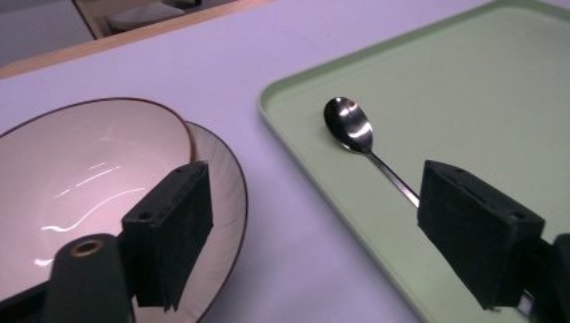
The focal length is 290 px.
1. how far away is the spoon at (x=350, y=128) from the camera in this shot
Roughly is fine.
0.23 m
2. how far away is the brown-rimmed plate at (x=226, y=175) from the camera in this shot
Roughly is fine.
0.19 m
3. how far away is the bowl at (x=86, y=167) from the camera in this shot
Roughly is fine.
0.18 m
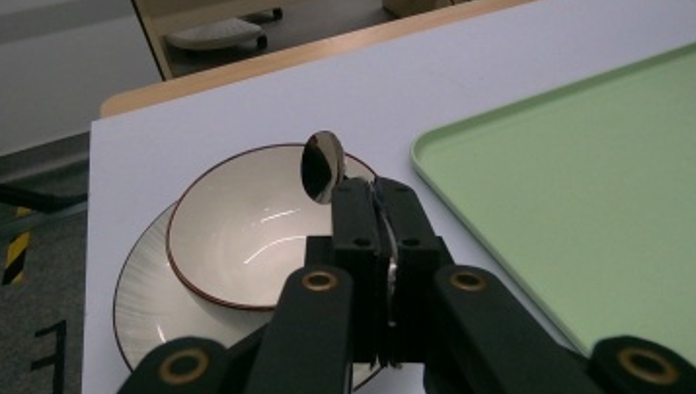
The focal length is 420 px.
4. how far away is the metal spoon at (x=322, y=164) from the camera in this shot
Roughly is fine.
0.19 m
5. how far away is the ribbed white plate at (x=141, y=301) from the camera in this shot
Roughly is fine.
0.24 m
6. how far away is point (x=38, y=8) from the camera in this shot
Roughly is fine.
1.11 m
